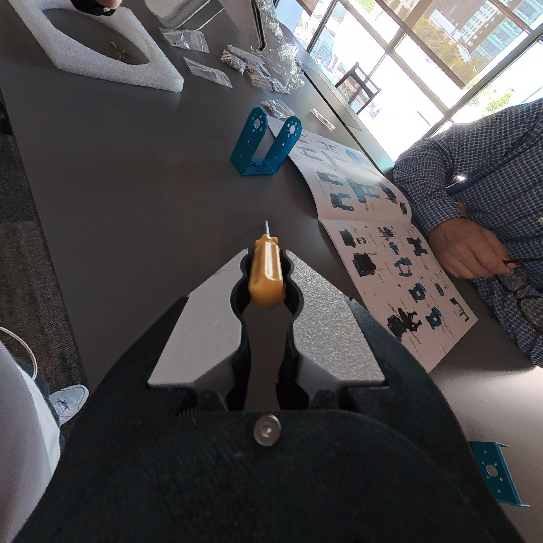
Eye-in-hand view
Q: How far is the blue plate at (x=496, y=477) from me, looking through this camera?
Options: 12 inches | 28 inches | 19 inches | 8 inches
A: 8 inches
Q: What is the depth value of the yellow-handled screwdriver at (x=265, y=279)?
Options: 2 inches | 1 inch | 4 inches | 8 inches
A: 4 inches
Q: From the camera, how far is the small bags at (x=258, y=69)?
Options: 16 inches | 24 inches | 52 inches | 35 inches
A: 16 inches
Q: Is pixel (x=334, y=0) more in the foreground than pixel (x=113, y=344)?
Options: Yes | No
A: No
